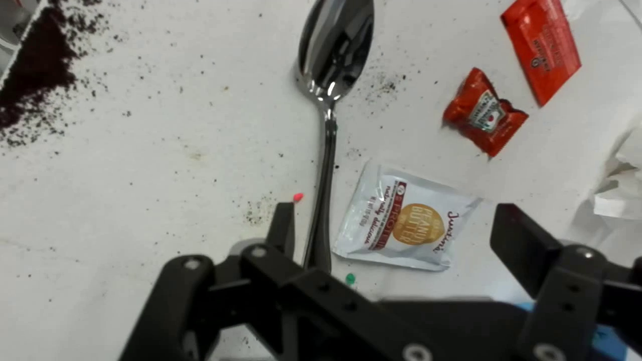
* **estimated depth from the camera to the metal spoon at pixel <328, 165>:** 9in.
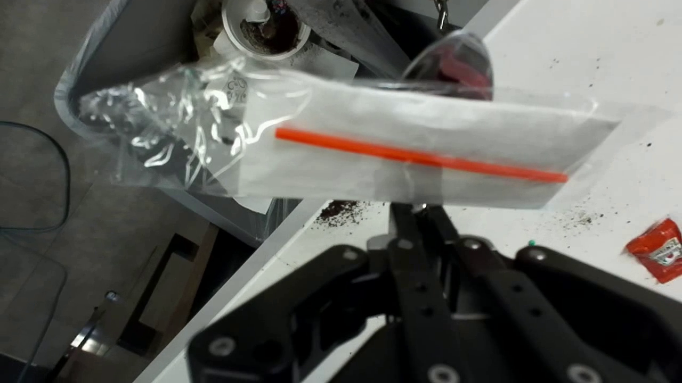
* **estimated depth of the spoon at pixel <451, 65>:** 5in.
